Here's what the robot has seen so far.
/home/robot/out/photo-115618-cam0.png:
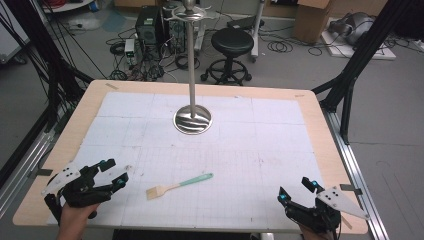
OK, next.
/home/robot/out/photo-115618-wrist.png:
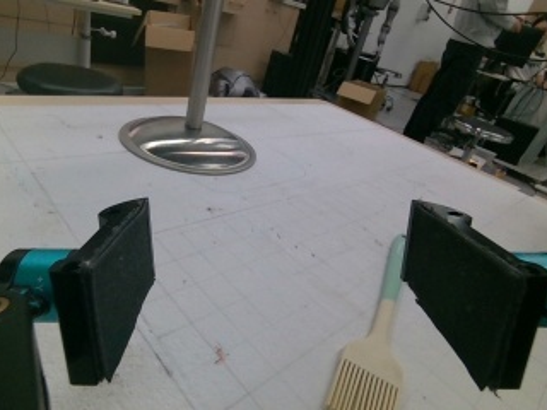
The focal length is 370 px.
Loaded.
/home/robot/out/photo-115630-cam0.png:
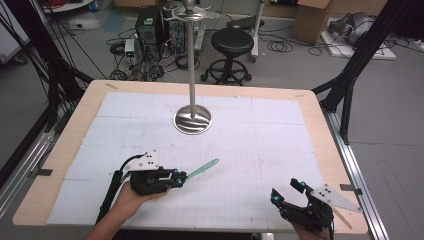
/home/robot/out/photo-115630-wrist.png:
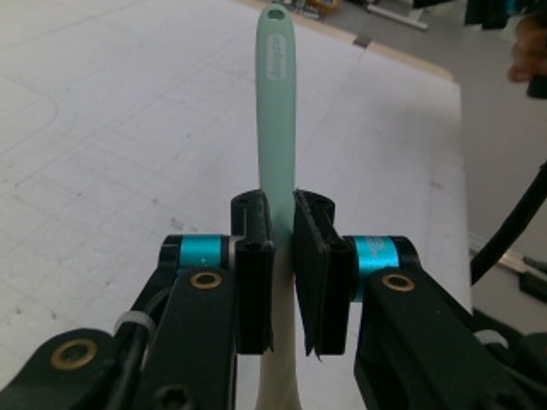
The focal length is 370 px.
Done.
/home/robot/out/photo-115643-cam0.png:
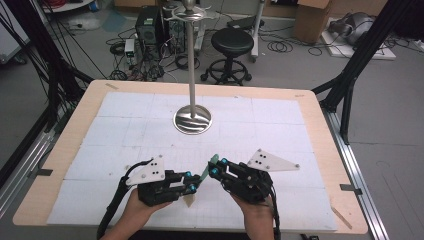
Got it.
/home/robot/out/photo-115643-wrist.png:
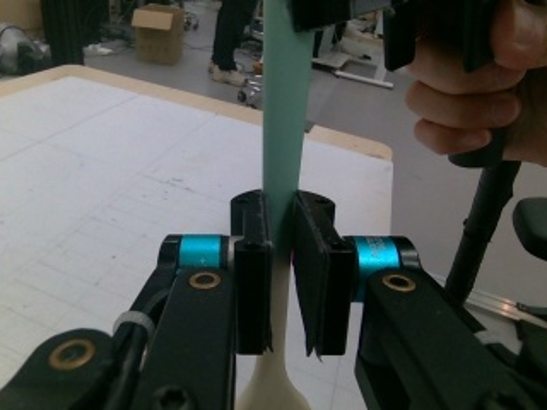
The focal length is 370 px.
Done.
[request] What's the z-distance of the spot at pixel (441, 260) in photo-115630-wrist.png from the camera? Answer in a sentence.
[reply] Measured from the camera, the spot at pixel (441, 260) in photo-115630-wrist.png is 23.1 centimetres away.
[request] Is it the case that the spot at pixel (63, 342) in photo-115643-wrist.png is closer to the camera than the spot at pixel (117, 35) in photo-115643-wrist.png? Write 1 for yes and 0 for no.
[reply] 1
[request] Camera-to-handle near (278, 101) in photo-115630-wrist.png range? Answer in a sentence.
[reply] The camera sees the handle near (278, 101) in photo-115630-wrist.png at a depth of 11.1 centimetres.
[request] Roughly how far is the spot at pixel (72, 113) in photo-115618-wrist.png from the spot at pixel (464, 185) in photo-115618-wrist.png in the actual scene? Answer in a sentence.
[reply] The spot at pixel (72, 113) in photo-115618-wrist.png and the spot at pixel (464, 185) in photo-115618-wrist.png sit about 51.1 centimetres from each other.
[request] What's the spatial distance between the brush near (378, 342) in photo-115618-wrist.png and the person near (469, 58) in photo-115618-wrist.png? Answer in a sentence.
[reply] The actual distance between the brush near (378, 342) in photo-115618-wrist.png and the person near (469, 58) in photo-115618-wrist.png is close to 269.3 centimetres.
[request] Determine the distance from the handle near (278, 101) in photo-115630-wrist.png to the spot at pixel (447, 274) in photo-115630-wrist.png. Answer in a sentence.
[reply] As the crow flies, the handle near (278, 101) in photo-115630-wrist.png to the spot at pixel (447, 274) in photo-115630-wrist.png is 16.7 centimetres.
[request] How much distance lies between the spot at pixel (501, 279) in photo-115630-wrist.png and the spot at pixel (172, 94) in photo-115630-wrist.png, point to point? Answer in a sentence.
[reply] The segment joining the spot at pixel (501, 279) in photo-115630-wrist.png and the spot at pixel (172, 94) in photo-115630-wrist.png has a length of 135.4 centimetres.
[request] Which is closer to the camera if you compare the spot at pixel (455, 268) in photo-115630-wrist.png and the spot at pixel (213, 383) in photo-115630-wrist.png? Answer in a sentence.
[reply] Between the spot at pixel (213, 383) in photo-115630-wrist.png and the spot at pixel (455, 268) in photo-115630-wrist.png, the nearer to the camera turns out to be the spot at pixel (213, 383) in photo-115630-wrist.png.
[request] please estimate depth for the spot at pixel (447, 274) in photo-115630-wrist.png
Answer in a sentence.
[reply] Along the camera's viewing axis, the spot at pixel (447, 274) in photo-115630-wrist.png is 22.4 centimetres out.
